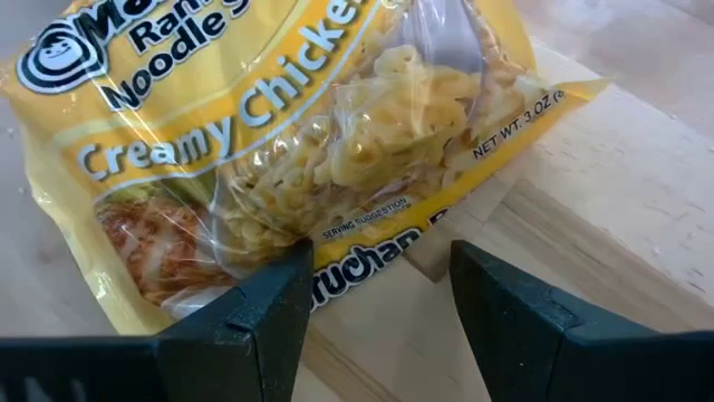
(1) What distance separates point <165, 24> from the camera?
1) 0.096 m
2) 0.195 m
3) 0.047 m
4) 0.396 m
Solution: 1
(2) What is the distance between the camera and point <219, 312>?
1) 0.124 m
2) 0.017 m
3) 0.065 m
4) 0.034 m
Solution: 3
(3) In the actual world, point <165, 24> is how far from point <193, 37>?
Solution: 0.009 m
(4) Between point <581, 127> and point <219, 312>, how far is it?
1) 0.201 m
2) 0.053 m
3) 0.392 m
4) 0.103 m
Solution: 4
